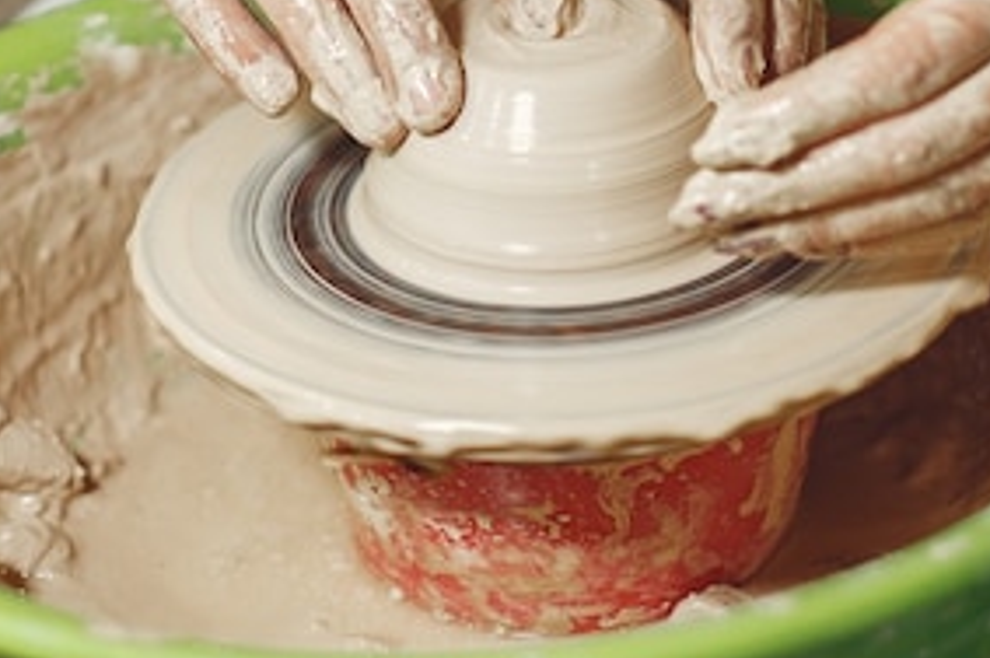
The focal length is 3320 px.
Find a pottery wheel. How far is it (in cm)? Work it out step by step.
Pixel: (522, 281)
Endpoints: (131, 239), (977, 302)
Size in pixels = √((977 - 131)² + (302 - 239)²) = 848 px
Real size ≈ 24.0 cm
Depth = focal length · real size / size in pixels = 3320 · 24.0 / 848 = 94.0 cm
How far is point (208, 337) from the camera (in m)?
0.935
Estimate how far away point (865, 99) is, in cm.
86.5
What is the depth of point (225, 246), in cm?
97.8
